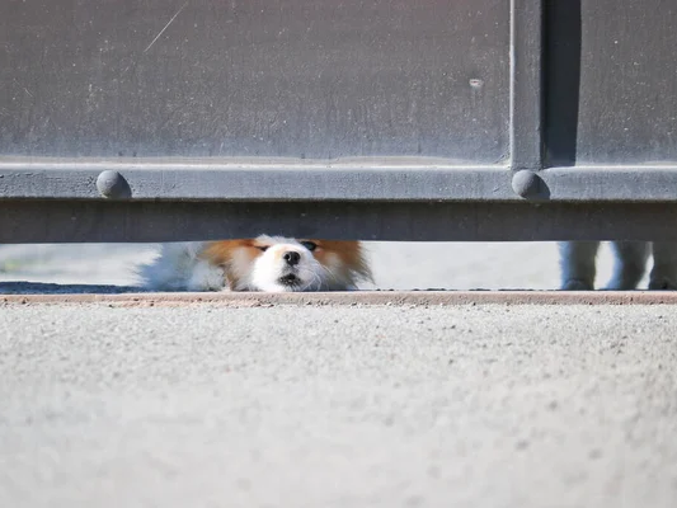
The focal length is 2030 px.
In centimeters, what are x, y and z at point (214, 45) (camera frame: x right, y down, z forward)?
(-41, -68, 665)

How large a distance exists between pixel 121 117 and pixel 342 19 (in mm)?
794

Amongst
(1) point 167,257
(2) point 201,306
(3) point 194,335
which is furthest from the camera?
(1) point 167,257

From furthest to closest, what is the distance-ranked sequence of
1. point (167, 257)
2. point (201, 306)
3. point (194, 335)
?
1. point (167, 257)
2. point (201, 306)
3. point (194, 335)

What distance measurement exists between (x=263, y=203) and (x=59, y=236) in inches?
27.1

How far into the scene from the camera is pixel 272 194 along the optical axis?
647 cm

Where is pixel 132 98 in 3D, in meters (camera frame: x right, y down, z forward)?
(-0.68, -0.51, 6.66)

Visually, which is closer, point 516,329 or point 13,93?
point 516,329

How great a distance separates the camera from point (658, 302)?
6.43 metres

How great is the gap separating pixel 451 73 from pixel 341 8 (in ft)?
1.37

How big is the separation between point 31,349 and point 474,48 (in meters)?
2.62

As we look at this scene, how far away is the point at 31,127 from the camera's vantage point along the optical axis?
262 inches

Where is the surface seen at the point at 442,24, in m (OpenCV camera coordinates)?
(0.34, -0.74, 6.58)

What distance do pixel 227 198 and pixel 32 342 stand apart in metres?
1.97

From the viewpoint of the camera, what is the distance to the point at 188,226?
22.0 ft

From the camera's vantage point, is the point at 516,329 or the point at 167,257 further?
the point at 167,257

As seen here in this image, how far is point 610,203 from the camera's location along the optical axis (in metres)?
6.56

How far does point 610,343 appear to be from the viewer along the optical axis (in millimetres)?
4610

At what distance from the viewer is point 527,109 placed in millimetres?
6454

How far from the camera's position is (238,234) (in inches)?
266

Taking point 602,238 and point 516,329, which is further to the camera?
point 602,238

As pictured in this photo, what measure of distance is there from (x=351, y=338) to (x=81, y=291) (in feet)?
9.59

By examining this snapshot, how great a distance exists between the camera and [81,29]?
662cm
